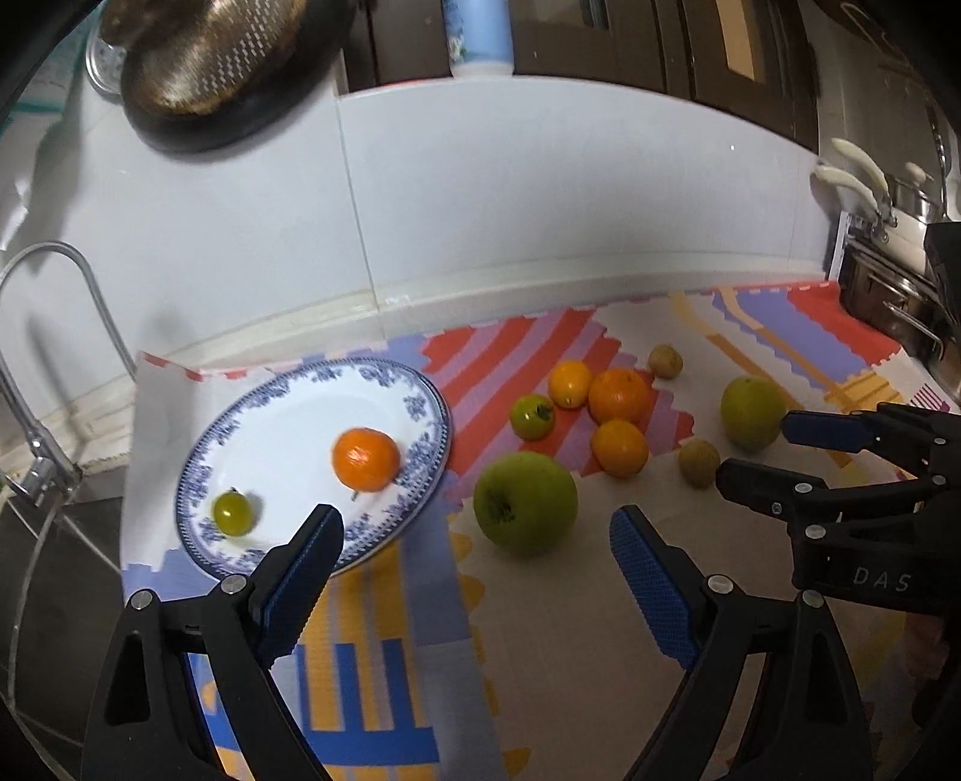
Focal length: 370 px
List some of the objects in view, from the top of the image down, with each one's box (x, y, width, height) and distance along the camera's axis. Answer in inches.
blue and white plate: [175, 357, 275, 221], 10.2 in
orange tangerine: [548, 360, 44, 49], 9.7 in
orange tangerine: [588, 368, 65, 56], 8.8 in
green apple: [720, 375, 67, 78], 7.4 in
orange tangerine: [591, 419, 58, 60], 7.8 in
orange tangerine: [332, 428, 69, 65], 7.8 in
green apple: [473, 452, 105, 104], 6.2 in
small green tomato: [213, 488, 42, 48], 7.4 in

